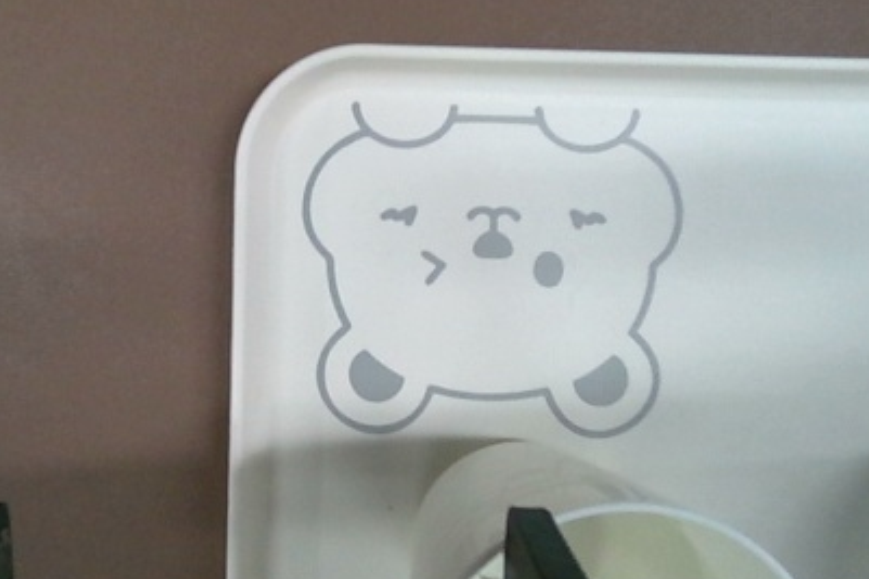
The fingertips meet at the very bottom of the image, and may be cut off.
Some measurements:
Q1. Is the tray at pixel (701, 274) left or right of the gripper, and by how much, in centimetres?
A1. Something like 11.8 centimetres to the right.

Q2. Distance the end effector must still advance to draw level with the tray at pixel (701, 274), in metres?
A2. Roughly 0.071 metres.

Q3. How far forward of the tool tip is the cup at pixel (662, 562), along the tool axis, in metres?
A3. Approx. 0.049 metres.

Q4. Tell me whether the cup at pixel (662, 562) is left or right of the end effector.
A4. Right, as far as I can tell.

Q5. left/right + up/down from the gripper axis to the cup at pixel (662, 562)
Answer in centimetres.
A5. Move 10.1 centimetres to the right and 2.7 centimetres down.

